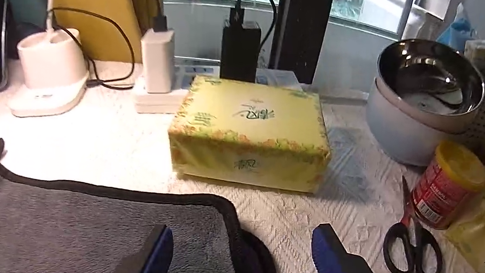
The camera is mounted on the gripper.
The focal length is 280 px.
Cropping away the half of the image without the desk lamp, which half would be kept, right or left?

Left.

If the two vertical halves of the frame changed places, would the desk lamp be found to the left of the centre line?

No.

